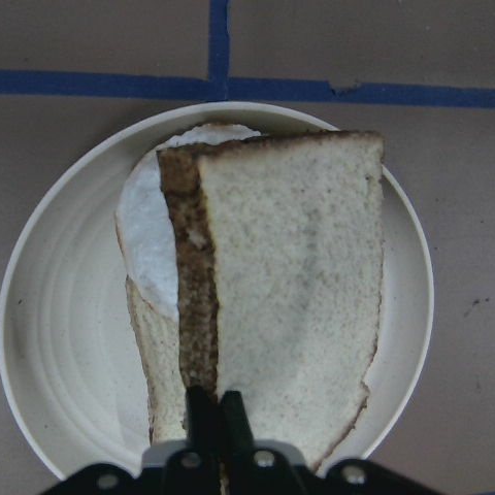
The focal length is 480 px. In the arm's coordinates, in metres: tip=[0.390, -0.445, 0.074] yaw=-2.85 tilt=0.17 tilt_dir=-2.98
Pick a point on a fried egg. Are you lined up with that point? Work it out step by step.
Fried egg: at (144, 222)
Spot straight below the gripper: (174, 342)
Offset right in the image ≈ -0.016 m
Offset up in the image ≈ 0.063 m
Image right, in the arm's axes = (cos(yaw), sin(yaw)) = (cos(-2.85), sin(-2.85)) = (-0.958, -0.287)
Image up, in the arm's axes = (-sin(yaw), cos(yaw)) = (0.287, -0.958)
Move = offset right × image right + offset up × image up = -0.016 × (-0.958, -0.287) + 0.063 × (0.287, -0.958) = (0.033, -0.056) m
New position = tip + move = (0.390, -0.445) + (0.033, -0.056) = (0.423, -0.501) m
Length of the move = √(0.033² + (-0.056)²) = 0.065 m
Lined up (within 0.02 m)? 0.065 ≥ 0.02, so no
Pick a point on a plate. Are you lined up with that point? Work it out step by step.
Plate: at (41, 309)
Spot straight below the gripper: (174, 342)
Offset right in the image ≈ -0.061 m
Offset up in the image ≈ 0.025 m
Image right, in the arm's axes = (cos(yaw), sin(yaw)) = (cos(-2.85), sin(-2.85)) = (-0.958, -0.287)
Image up, in the arm's axes = (-sin(yaw), cos(yaw)) = (0.287, -0.958)
Move = offset right × image right + offset up × image up = -0.061 × (-0.958, -0.287) + 0.025 × (0.287, -0.958) = (0.066, -0.006) m
New position = tip + move = (0.390, -0.445) + (0.066, -0.006) = (0.456, -0.451) m
Length of the move = √(0.066² + (-0.006)²) = 0.066 m
Lined up (within 0.02 m)? 0.066 ≥ 0.02, so no
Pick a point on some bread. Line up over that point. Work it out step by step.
Bread: at (289, 278)
Spot straight below the gripper: (174, 342)
Offset right in the image ≈ 0.025 m
Offset up in the image ≈ 0.047 m
Image right, in the arm's axes = (cos(yaw), sin(yaw)) = (cos(-2.85), sin(-2.85)) = (-0.958, -0.287)
Image up, in the arm's axes = (-sin(yaw), cos(yaw)) = (0.287, -0.958)
Move = offset right × image right + offset up × image up = 0.025 × (-0.958, -0.287) + 0.047 × (0.287, -0.958) = (-0.010, -0.052) m
New position = tip + move = (0.390, -0.445) + (-0.010, -0.052) = (0.380, -0.497) m
Length of the move = √((-0.010)² + (-0.052)²) = 0.053 m
Lined up before moving (within 0.02 m)? 0.053 ≥ 0.02, so no
